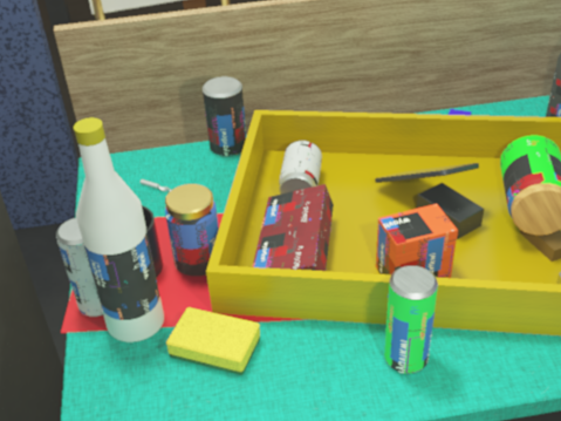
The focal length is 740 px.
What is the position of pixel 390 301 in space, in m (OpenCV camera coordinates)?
(0.124, 0.103, 0.830)

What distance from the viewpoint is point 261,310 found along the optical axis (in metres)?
0.96

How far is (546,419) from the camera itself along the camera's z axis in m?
1.73

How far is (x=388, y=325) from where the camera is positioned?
33.72 inches

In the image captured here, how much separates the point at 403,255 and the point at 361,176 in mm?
282

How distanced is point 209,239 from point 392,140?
398mm

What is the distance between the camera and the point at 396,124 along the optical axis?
1.21 metres

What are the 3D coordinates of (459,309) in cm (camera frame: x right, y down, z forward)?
(22.2, 12.2, 91.5)

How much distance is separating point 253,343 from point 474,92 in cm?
84.5

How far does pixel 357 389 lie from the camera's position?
0.87m

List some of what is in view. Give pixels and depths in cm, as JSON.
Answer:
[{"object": "can", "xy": [410, 319], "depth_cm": 82.2}, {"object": "jar", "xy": [536, 185], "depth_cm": 99.3}]

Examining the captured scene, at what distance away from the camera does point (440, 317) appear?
928 millimetres

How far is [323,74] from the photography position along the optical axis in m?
1.43

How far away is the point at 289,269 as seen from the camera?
0.95m

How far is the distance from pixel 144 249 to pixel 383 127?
1.666ft
